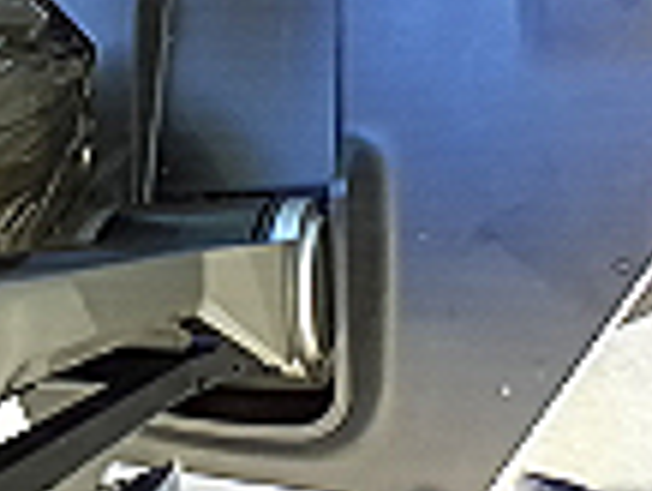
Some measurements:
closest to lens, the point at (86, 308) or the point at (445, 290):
point at (86, 308)
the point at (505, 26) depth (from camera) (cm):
38
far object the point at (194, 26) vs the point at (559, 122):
point at (194, 26)
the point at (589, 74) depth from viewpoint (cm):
37
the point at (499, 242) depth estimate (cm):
37
